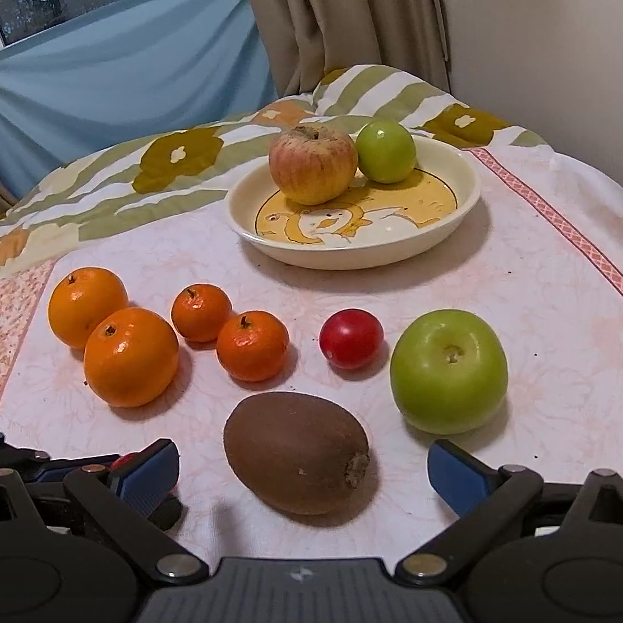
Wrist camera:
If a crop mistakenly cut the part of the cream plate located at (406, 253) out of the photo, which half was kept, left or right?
left
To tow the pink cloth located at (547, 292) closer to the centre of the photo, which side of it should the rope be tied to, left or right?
left
